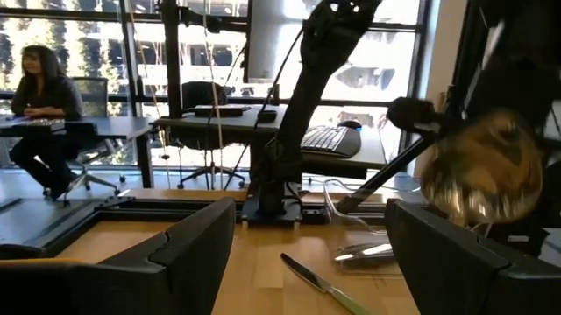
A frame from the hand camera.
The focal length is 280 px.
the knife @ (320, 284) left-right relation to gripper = right
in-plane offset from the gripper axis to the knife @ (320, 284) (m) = right: 0.045; down: 0.270
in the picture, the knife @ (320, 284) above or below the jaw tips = below
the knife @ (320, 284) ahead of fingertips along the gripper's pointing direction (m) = 0.243
